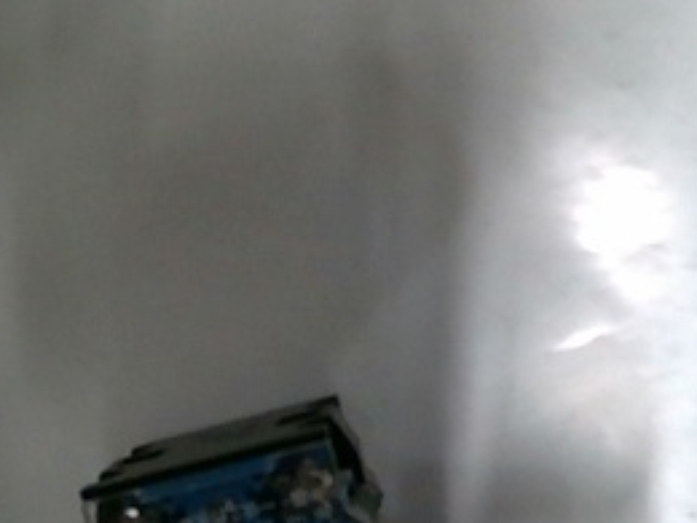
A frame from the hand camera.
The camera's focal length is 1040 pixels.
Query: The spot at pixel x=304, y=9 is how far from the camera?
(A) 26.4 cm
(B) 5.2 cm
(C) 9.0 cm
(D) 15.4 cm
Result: D
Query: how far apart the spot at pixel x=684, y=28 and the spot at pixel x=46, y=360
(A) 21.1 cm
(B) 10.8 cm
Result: B
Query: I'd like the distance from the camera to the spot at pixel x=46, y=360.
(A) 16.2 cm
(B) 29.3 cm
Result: A
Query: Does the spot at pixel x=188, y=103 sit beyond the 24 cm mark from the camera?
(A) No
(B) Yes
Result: A
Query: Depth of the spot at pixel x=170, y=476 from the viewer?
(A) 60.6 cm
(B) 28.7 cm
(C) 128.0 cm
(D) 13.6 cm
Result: D
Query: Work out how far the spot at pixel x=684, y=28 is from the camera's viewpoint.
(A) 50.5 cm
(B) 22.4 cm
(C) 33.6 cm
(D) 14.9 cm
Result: D
